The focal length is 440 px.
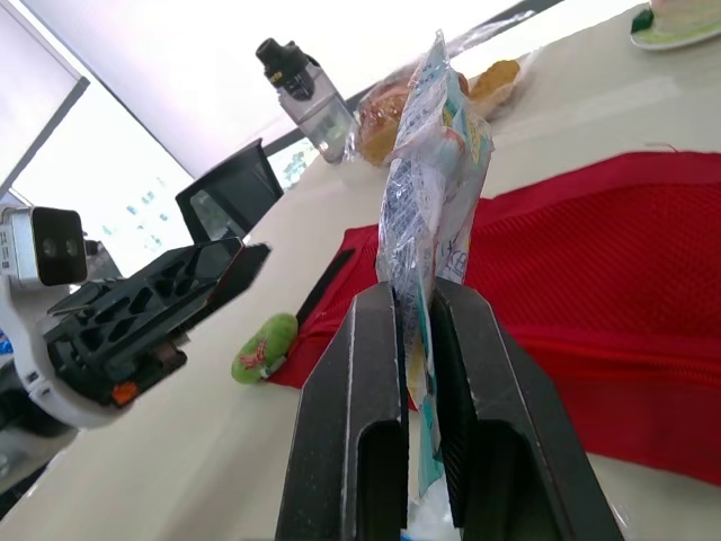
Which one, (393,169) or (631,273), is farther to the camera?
(631,273)

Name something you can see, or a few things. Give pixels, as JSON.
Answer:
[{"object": "clear plastic packet", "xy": [434, 145]}]

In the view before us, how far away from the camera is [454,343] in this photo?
0.229 feet

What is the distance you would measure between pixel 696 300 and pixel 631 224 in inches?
2.36

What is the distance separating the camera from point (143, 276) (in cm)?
21.7

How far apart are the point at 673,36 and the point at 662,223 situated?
0.244 metres

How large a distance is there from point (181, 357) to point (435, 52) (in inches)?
7.53

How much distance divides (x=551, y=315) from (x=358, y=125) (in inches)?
15.47

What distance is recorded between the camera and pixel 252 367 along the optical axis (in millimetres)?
378

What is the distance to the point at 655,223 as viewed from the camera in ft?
0.748

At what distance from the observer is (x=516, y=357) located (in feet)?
0.221

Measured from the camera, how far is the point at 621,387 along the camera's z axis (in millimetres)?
189

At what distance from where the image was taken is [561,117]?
397 millimetres

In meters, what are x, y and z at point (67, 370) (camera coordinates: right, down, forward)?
(-0.143, 0.047, 0.208)

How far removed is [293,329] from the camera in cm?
38.6

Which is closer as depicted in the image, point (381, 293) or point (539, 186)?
point (381, 293)

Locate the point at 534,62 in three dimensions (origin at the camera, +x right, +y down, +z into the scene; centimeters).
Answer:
(20.3, -24.9, 51.8)

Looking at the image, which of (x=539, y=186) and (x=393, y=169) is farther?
(x=539, y=186)
